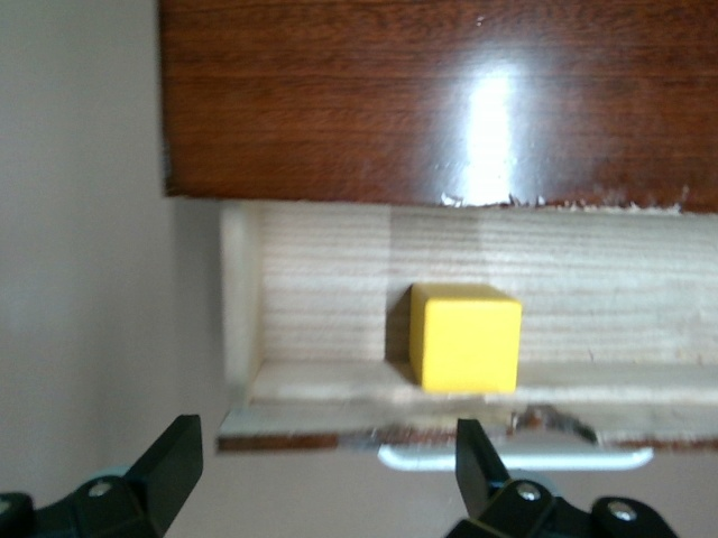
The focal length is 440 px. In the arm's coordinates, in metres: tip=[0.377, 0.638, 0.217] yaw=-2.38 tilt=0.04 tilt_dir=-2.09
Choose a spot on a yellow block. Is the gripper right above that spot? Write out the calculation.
Yellow block: at (465, 331)
Going straight down, the gripper lands at: (336, 351)
Offset right in the picture ≈ 0.065 m
Offset up in the picture ≈ 0.023 m
Picture right, in the arm's axes = (cos(yaw), sin(yaw)) = (cos(-2.38), sin(-2.38)) = (-0.724, -0.690)
Picture up, in the arm's axes = (-sin(yaw), cos(yaw)) = (0.690, -0.724)
Move = offset right × picture right + offset up × picture up = 0.065 × (-0.724, -0.690) + 0.023 × (0.690, -0.724) = (-0.031, -0.062) m
Goal = tip + move = (0.377, 0.638) + (-0.031, -0.062) = (0.346, 0.576) m
Length of the move = √((-0.031)² + (-0.062)²) = 0.069 m
Lined up (within 0.02 m)? 0.069 ≥ 0.02, so no
